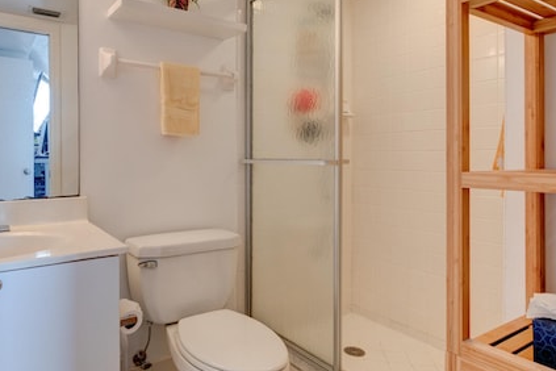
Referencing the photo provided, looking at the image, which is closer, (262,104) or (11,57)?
(11,57)

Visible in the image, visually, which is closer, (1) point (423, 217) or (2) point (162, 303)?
(2) point (162, 303)

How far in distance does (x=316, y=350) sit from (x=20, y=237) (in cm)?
136

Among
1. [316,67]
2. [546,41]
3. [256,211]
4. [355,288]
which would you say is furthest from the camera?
[355,288]

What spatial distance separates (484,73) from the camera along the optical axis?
207 centimetres

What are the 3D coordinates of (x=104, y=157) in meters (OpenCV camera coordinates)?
(-0.75, -0.12, 1.62)

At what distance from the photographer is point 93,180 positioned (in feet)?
5.25

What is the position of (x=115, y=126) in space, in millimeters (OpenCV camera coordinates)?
(-719, -256, 1636)

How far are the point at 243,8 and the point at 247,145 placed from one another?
2.44 feet

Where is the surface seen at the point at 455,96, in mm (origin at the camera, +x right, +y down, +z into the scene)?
(344, -178, 819)

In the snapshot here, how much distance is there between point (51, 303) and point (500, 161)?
1272mm

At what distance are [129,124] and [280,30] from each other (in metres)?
0.89

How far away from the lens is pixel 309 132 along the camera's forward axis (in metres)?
1.85

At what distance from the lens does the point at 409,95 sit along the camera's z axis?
2.36 m

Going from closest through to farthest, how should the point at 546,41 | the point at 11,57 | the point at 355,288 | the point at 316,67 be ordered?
1. the point at 546,41
2. the point at 11,57
3. the point at 316,67
4. the point at 355,288

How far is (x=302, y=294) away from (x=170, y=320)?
2.16ft

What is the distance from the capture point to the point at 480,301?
215 centimetres

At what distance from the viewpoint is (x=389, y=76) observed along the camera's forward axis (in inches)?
95.7

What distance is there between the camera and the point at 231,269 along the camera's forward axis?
5.87 feet

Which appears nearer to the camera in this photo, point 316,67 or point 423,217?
point 316,67

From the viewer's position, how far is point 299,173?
1925 millimetres

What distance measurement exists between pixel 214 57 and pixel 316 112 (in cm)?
60

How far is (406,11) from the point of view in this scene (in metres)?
2.32
